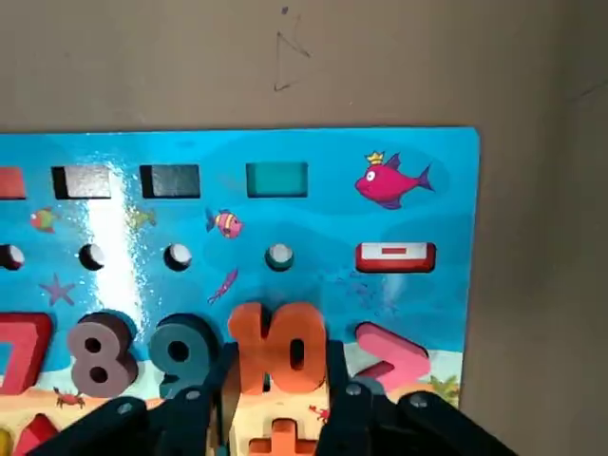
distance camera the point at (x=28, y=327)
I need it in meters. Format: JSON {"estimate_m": 0.164}
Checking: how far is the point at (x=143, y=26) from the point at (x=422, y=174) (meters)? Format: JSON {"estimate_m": 0.125}
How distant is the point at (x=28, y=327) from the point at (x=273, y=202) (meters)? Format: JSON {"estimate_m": 0.125}
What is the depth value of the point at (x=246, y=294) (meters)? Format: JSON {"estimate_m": 0.162}
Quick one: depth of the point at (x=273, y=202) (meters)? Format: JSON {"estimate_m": 0.153}
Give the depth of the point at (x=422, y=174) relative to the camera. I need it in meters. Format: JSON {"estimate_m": 0.148}
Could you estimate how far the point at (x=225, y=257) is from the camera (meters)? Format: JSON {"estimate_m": 0.159}
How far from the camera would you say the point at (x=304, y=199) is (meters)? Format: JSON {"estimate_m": 0.152}
